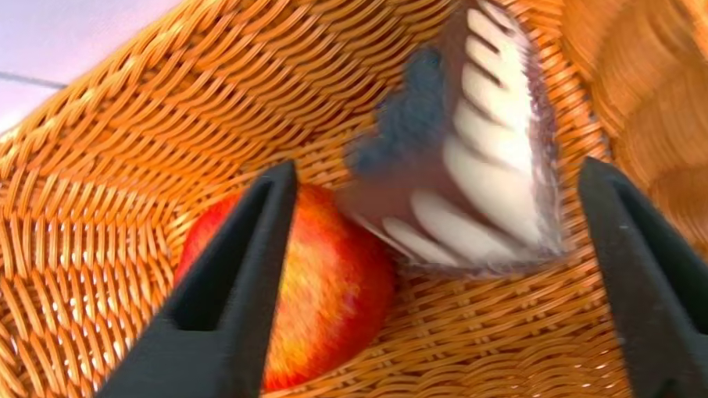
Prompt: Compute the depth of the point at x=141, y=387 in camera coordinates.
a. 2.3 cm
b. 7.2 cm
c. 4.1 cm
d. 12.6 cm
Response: b. 7.2 cm

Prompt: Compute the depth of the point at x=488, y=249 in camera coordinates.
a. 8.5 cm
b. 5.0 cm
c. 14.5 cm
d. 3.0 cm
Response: c. 14.5 cm

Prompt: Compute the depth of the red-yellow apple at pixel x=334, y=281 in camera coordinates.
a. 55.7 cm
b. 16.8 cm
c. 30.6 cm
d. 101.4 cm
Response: b. 16.8 cm

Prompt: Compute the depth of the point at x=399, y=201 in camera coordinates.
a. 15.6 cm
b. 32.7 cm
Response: a. 15.6 cm

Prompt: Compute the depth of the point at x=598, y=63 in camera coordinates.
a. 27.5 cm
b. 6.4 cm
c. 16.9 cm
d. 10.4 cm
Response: c. 16.9 cm

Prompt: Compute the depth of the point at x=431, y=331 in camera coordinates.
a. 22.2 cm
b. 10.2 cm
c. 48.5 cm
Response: a. 22.2 cm

